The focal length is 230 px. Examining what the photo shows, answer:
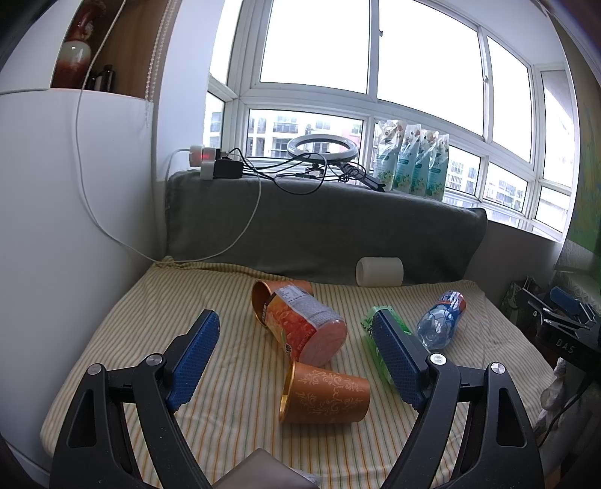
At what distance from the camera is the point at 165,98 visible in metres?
0.414

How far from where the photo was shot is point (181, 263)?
0.505m

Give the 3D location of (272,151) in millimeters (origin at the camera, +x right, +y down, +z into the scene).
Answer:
(-132, -553, 1197)

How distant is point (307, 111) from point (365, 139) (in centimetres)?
35.0

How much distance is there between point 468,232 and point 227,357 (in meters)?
0.637

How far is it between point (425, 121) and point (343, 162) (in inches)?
35.32

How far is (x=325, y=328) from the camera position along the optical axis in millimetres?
258

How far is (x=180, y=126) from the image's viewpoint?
0.528 m

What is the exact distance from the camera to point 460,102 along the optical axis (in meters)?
0.998

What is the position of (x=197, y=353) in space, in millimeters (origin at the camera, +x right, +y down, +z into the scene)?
(-42, 43, 85)

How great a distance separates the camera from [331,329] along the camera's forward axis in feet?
0.871

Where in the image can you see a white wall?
[68, 226]

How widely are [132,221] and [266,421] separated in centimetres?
47.2

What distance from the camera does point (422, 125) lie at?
1070 millimetres

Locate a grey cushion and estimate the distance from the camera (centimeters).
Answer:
(323, 226), 50.1 centimeters

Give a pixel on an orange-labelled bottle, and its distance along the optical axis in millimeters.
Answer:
(306, 328), 255 millimeters

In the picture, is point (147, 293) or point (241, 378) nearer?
point (241, 378)

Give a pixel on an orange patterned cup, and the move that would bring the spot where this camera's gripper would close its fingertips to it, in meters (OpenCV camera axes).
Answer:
[324, 393], offset (0.027, 0.099, 0.058)

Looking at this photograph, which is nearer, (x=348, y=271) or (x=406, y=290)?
(x=406, y=290)

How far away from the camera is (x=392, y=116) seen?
1.061 metres
